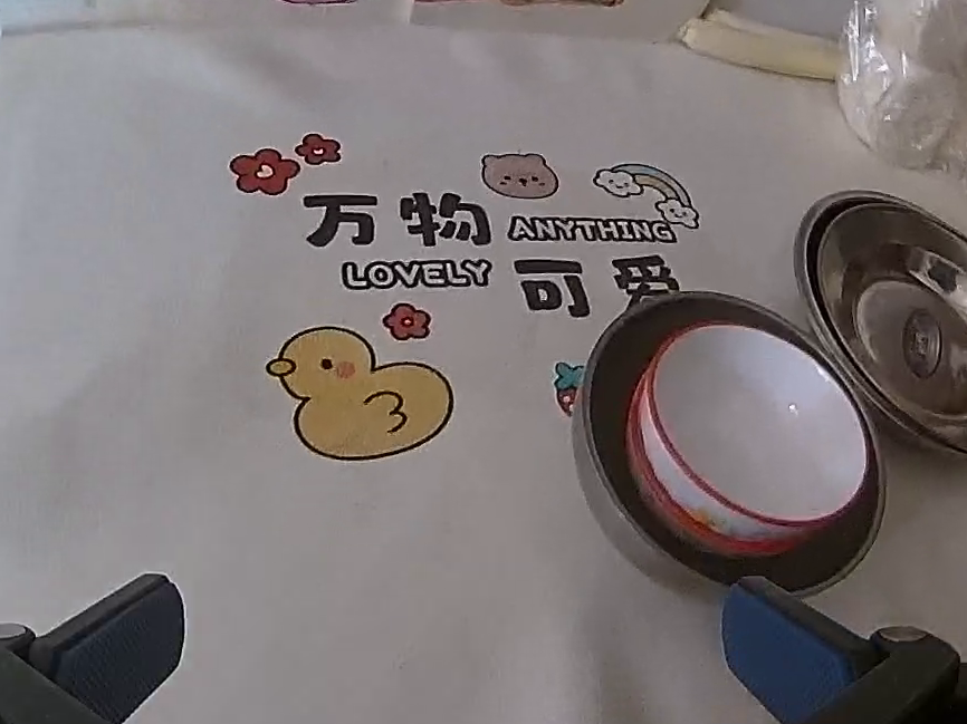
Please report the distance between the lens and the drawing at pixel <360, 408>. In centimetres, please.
32.5 centimetres or so.
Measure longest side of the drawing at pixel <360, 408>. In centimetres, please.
Looks like 7.1 centimetres.
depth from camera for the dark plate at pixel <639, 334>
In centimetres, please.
Close to 30.3 centimetres.
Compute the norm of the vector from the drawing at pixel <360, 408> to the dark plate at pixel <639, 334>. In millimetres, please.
Straight line: 111 millimetres.
